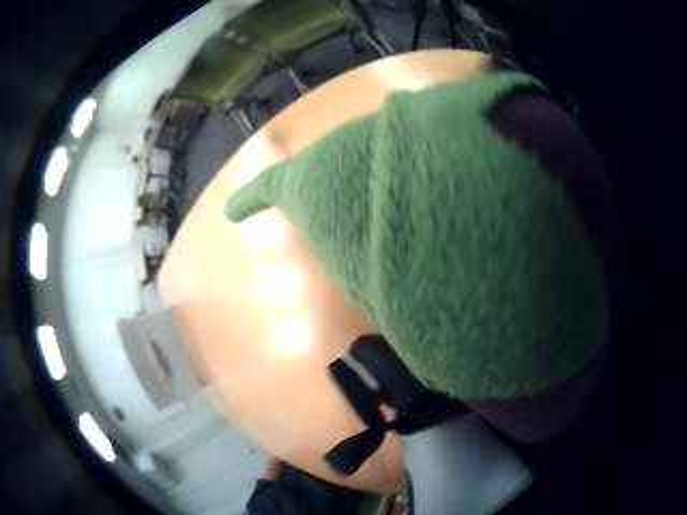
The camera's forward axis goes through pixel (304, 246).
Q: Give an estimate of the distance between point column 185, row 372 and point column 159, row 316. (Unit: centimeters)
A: 15.6 cm
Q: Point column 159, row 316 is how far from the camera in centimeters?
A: 29.5 cm
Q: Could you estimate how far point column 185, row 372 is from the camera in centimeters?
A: 28.9 cm
